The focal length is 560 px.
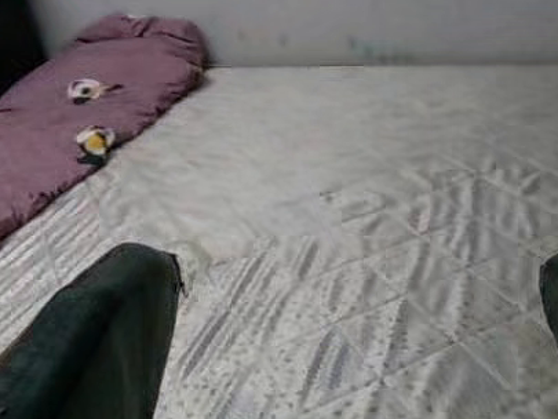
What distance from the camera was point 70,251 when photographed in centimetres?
89.5

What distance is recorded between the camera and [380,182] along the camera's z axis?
916 mm

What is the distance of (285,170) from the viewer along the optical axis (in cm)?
100.6

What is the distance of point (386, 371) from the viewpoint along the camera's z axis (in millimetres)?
583

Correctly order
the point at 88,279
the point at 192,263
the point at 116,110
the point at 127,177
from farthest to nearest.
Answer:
the point at 116,110 → the point at 127,177 → the point at 192,263 → the point at 88,279

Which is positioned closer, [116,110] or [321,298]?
[321,298]

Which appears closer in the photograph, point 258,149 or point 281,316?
point 281,316

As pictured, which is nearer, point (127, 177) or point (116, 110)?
point (127, 177)

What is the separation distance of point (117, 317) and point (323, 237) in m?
0.739

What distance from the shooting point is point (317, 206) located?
0.884m

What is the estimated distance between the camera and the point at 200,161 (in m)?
1.090

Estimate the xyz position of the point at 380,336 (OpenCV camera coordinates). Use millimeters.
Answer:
(116, 145, 626)

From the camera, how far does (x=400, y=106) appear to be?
1.169 metres

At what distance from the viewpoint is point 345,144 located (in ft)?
3.465

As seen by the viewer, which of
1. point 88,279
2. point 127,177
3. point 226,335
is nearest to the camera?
point 88,279

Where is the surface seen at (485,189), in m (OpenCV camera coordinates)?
(0.320, -0.031, 0.850)

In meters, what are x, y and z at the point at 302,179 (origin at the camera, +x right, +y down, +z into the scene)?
(0.041, -0.050, 0.967)

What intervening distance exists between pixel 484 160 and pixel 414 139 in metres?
0.148

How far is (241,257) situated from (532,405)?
0.428 meters

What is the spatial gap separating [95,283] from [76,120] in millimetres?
1302

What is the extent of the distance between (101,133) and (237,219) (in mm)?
458

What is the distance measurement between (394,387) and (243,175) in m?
0.542

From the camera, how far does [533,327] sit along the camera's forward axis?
601mm
